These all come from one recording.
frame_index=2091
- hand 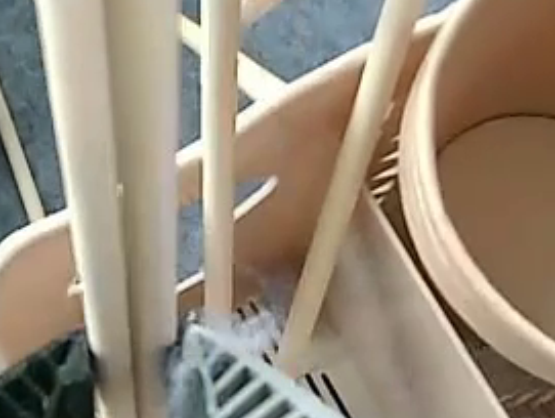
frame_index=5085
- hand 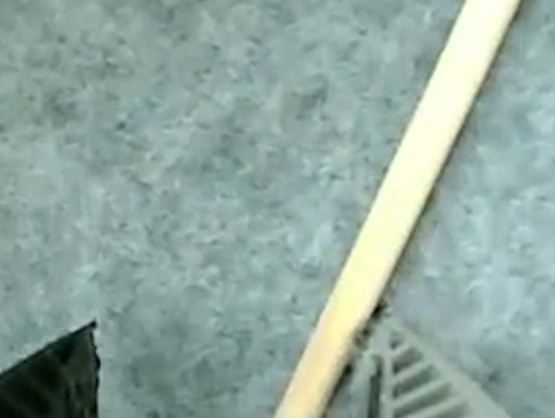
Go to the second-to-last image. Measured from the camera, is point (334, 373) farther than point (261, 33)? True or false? False.
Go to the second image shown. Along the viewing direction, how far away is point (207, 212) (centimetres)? 12.0cm.
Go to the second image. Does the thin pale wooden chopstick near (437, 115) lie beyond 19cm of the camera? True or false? False.
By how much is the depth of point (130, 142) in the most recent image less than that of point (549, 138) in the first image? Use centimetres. 10.3cm.
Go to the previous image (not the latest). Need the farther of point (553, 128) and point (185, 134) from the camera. Point (185, 134).
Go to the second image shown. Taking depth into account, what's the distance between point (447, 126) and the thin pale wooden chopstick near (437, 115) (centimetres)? 0.2cm.
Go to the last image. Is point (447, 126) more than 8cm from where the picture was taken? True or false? True.
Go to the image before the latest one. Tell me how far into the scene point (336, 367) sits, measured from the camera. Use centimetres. 28.5cm.
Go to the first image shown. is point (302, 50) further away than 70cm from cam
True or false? False.
